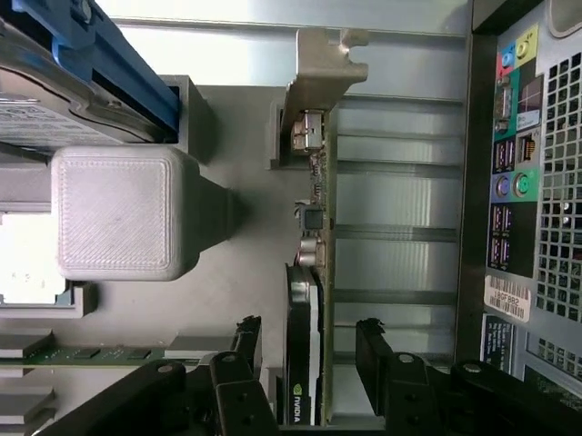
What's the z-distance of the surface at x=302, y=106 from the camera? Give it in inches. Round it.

5 inches

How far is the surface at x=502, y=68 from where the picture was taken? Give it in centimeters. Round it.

20 centimeters

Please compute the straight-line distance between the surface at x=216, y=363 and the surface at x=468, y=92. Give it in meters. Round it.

0.20 meters

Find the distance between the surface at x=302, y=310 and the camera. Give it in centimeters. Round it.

14 centimeters

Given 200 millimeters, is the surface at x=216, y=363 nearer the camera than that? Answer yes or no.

yes

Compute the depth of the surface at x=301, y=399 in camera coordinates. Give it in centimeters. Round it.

14 centimeters

